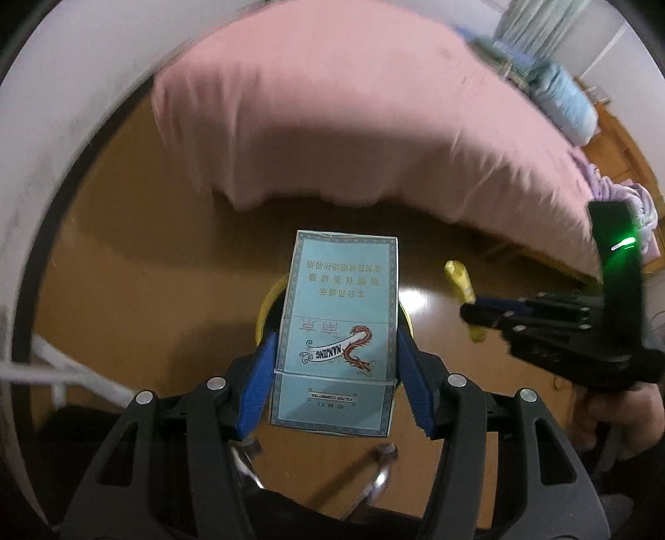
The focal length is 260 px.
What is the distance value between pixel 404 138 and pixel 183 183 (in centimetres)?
62.8

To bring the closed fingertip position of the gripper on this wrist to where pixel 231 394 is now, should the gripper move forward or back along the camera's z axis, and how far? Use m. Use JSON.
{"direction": "back", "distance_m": 0.058}

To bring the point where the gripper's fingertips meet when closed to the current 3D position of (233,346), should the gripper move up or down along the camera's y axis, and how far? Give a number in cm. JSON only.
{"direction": "down", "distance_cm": 13.8}

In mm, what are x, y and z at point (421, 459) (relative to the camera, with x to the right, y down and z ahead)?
(247, 528, 539)

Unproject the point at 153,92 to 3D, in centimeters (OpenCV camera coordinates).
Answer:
(-30.5, -30.5, 27.2)

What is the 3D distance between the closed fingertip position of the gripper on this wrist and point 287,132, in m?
0.303

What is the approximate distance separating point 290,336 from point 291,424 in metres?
0.044

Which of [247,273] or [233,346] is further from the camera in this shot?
[247,273]

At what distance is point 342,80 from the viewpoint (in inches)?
12.69

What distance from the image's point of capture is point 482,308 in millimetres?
177

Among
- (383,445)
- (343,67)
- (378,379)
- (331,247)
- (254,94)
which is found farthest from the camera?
(383,445)

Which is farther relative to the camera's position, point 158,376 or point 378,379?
point 158,376

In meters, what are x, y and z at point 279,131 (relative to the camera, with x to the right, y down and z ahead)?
(-0.075, -0.196, 0.316)

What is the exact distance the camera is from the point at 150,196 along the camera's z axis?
0.592 metres

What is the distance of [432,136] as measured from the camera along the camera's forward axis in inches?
13.21

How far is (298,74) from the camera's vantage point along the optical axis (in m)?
0.302

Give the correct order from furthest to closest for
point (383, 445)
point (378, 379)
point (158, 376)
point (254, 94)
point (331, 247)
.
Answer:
point (383, 445), point (158, 376), point (254, 94), point (331, 247), point (378, 379)

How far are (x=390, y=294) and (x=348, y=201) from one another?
0.371 m

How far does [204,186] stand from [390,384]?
512 mm

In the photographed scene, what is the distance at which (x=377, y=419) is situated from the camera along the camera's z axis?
0.103 meters

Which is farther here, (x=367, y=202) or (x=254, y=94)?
(x=367, y=202)

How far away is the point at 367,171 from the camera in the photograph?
398mm

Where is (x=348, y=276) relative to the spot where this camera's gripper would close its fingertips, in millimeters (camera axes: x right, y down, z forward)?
(9, -32, 3)

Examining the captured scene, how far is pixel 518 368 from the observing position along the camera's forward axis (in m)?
0.739

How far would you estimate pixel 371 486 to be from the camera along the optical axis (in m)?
0.412

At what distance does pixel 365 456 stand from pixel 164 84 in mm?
894

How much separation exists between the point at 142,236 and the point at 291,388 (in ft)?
2.237
